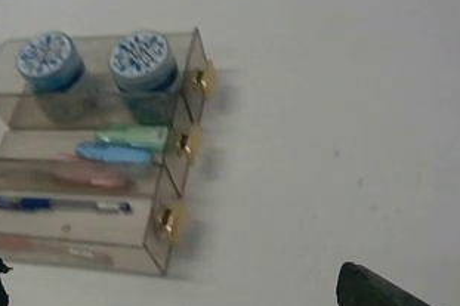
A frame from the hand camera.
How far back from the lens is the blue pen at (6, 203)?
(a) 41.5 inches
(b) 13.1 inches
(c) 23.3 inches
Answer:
c
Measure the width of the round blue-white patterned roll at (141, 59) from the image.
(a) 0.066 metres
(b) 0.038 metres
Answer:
a
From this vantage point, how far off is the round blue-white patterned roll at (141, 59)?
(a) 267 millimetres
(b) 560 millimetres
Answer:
b
